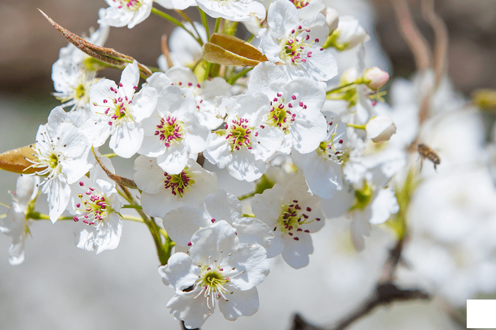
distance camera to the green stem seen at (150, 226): 153mm
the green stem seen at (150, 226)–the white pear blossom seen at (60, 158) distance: 30mm
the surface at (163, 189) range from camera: 151mm
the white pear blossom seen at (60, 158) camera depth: 149mm
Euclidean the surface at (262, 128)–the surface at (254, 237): 29mm
